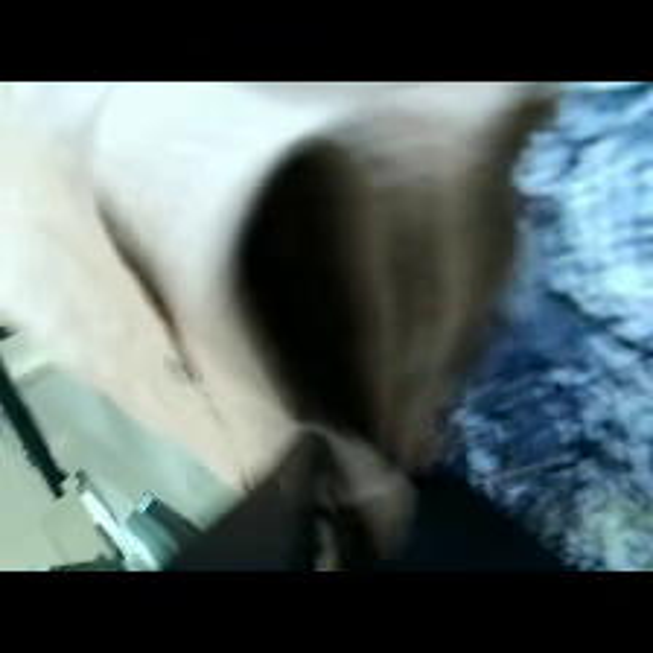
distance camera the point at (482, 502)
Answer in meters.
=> 0.121 m.
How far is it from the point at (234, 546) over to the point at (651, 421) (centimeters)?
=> 7.0 cm.
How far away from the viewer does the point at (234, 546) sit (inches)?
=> 4.1 in.
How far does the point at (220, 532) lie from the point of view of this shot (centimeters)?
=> 11.0 cm.
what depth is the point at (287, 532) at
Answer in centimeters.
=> 10.9 cm.
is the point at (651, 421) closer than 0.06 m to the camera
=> No.
